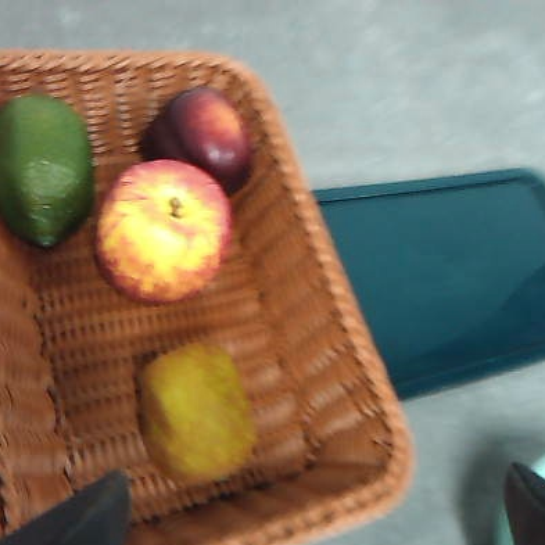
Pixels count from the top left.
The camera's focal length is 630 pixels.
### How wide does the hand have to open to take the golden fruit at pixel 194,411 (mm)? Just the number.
54

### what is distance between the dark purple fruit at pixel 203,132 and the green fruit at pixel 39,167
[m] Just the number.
0.088

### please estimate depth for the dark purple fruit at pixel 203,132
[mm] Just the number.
354

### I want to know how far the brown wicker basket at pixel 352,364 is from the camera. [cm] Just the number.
34.4

